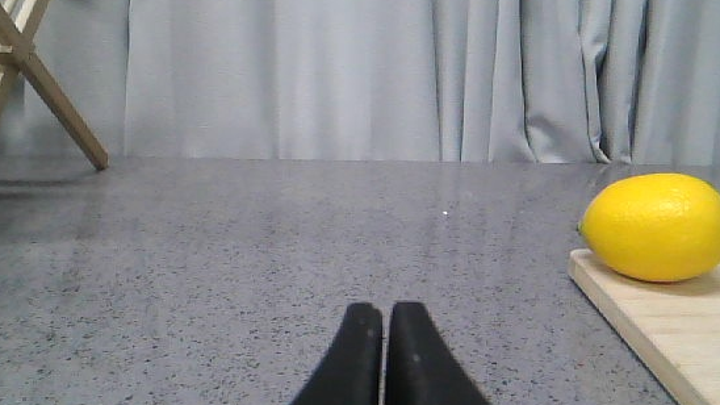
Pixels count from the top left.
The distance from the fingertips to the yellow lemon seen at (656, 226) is 0.305 m.
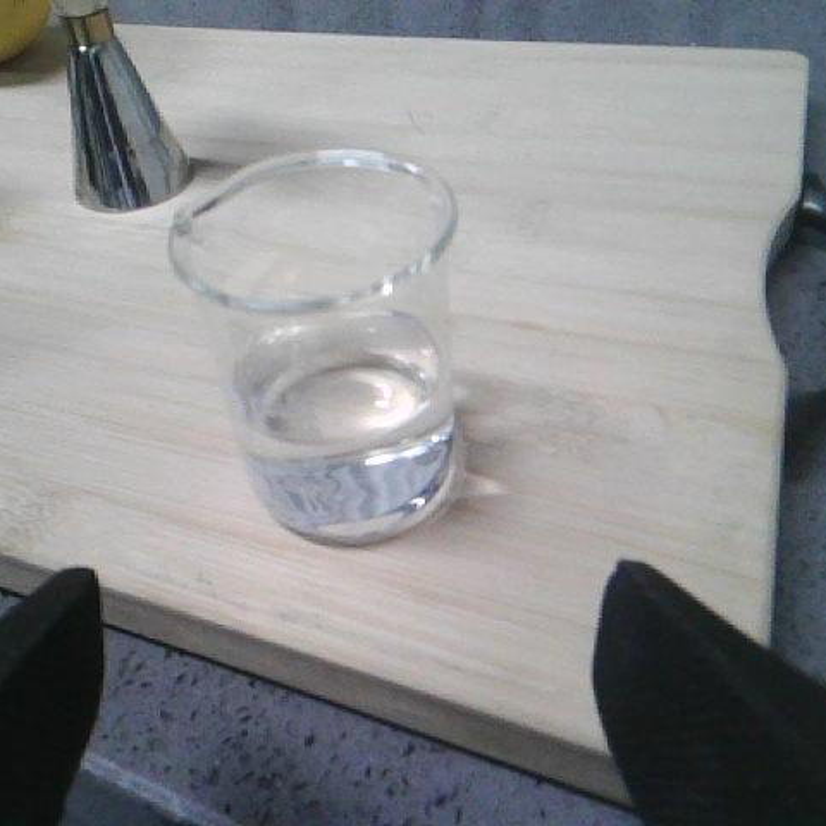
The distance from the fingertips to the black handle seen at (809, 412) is 0.123 m.
